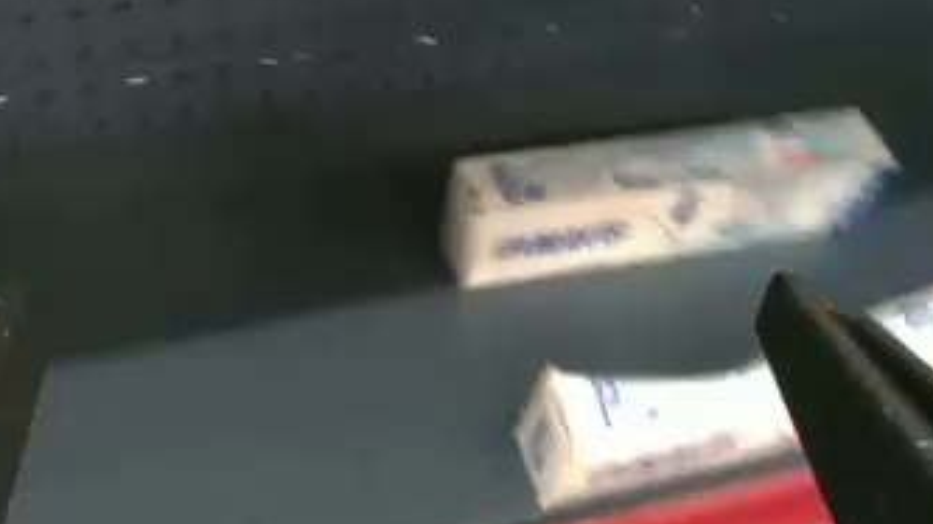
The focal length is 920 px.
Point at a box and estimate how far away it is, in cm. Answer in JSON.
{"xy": [578, 208], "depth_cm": 43.5}
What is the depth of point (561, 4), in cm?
54.9
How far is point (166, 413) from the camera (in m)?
0.420
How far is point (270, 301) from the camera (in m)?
0.463
